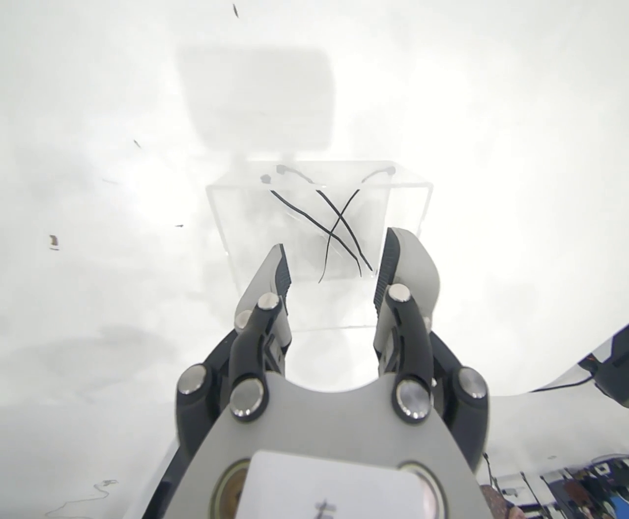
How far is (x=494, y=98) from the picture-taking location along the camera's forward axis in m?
0.11

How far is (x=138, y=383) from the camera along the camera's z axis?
8.92 inches

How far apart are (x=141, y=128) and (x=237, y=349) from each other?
118mm

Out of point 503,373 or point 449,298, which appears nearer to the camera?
point 449,298

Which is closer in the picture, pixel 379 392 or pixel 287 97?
pixel 379 392

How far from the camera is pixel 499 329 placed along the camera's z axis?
0.23 metres

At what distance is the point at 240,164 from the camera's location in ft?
0.40

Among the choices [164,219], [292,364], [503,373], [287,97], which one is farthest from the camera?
[503,373]

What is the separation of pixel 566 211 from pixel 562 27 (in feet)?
0.37

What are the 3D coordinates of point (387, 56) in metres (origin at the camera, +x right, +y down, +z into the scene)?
(0.025, -0.086, 0.101)

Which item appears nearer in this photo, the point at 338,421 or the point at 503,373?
the point at 338,421

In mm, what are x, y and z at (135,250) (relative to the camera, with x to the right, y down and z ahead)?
(-131, 5, 145)

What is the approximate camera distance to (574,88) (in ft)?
0.38

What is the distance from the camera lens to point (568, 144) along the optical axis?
131mm

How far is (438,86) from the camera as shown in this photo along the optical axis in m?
0.11

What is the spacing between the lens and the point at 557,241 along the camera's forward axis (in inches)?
6.75

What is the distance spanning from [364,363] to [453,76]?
0.26 m

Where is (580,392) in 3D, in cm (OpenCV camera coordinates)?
(225.9, 137.6, 199.7)

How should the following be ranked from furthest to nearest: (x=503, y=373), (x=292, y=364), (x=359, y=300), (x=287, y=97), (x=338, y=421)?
(x=503, y=373) > (x=292, y=364) > (x=359, y=300) > (x=287, y=97) > (x=338, y=421)

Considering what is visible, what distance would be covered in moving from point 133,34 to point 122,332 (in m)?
0.21

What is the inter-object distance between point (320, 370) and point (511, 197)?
0.24m

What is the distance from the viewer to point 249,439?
5.1cm

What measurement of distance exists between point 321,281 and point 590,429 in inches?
171.74
